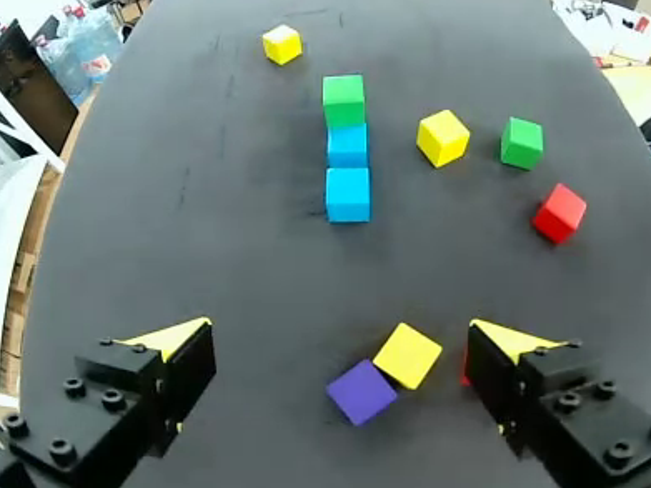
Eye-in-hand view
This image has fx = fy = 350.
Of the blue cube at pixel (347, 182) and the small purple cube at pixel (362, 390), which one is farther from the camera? blue cube
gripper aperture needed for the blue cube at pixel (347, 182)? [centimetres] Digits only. 2.9
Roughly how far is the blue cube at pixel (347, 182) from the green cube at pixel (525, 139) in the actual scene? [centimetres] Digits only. 15.4
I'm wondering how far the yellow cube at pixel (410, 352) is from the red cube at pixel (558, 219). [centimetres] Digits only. 14.7
